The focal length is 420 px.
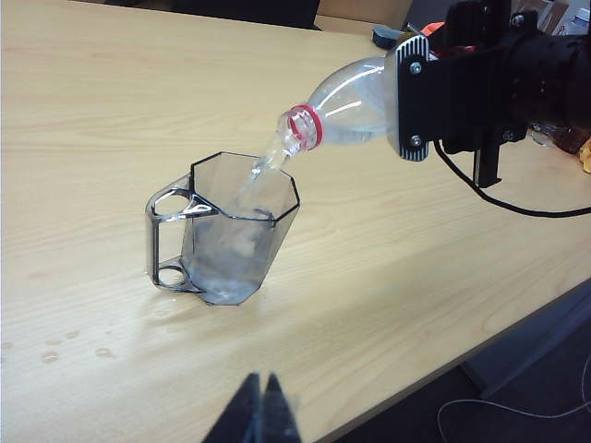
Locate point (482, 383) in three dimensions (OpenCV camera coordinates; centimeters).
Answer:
(56.7, 51.0, 133.6)

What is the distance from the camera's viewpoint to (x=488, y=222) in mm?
576

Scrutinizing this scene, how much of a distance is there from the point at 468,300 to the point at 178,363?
0.30m

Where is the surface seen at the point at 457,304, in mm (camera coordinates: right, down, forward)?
(158, 83, 430)

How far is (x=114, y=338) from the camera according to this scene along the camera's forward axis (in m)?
0.30

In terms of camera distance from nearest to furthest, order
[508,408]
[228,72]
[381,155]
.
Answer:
[381,155] < [228,72] < [508,408]

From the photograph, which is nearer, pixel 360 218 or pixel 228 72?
pixel 360 218

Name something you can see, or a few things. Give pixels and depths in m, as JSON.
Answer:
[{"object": "bottle", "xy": [346, 97], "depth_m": 0.296}, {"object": "mug", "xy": [226, 235], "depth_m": 0.286}, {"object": "table", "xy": [112, 102], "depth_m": 0.529}]

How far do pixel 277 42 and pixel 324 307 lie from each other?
2.315ft

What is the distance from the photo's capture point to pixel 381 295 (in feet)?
1.34

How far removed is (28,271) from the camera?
317mm

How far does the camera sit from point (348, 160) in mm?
598

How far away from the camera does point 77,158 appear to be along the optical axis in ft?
1.41

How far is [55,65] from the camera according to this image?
559 millimetres

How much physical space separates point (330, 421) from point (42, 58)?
0.58m

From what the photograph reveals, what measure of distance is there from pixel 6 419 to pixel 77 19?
0.66 meters

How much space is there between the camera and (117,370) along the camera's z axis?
281 millimetres

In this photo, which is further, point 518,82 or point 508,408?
point 508,408
